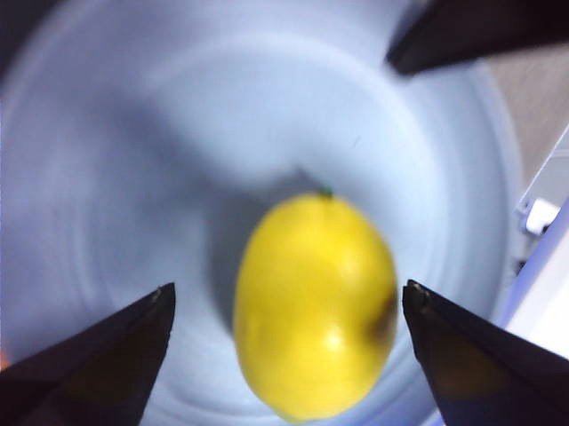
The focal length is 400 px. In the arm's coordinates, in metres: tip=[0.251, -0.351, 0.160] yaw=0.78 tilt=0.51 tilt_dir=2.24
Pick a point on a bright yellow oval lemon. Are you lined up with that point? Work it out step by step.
Bright yellow oval lemon: at (315, 305)
Spot straight below the gripper: (289, 293)
Gap right in the picture ≈ 0.009 m
Gap up in the picture ≈ -0.004 m
Picture right, in the arm's axes = (cos(yaw), sin(yaw)) = (cos(0.78), sin(0.78)) = (0.711, 0.703)
Picture up, in the arm's axes = (-sin(yaw), cos(yaw)) = (-0.703, 0.711)
Move = gap right × picture right + gap up × picture up = 0.009 × (0.711, 0.703) + (-0.004) × (-0.703, 0.711) = (0.009, 0.003) m
Goal = tip + move = (0.251, -0.351) + (0.009, 0.003) = (0.260, -0.348) m
Length of the move = √(0.009² + 0.003²) = 0.009 m
Lined up (within 0.02 m)? 0.009 < 0.02, so yes
